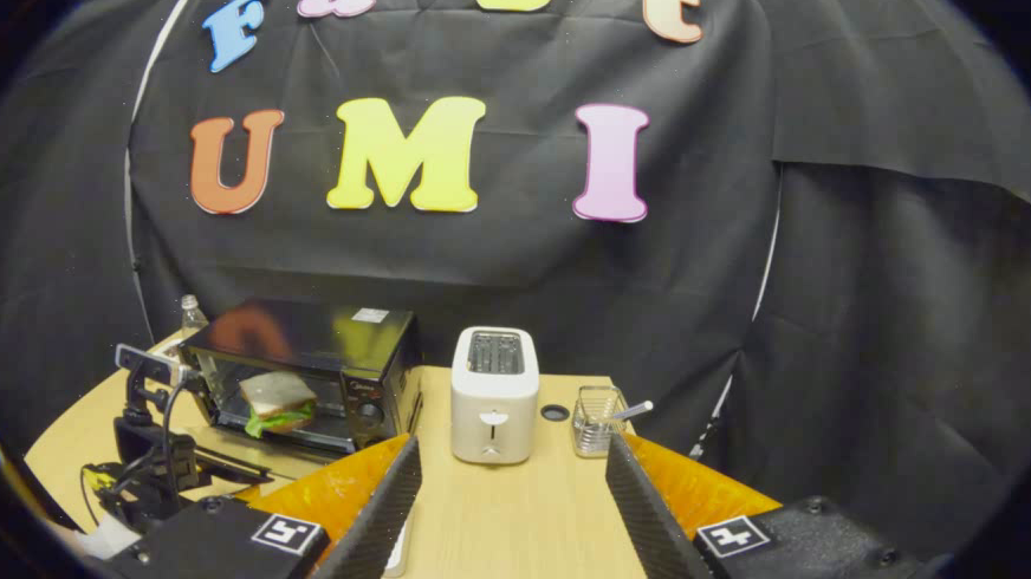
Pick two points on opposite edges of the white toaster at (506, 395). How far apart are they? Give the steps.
Actual size ~ 11.6 cm
Edges: (452, 395), (537, 395)
Apparent size = 537 - 452 = 85 px
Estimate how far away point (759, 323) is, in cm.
81.5
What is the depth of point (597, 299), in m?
0.862
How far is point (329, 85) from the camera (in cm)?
72.9
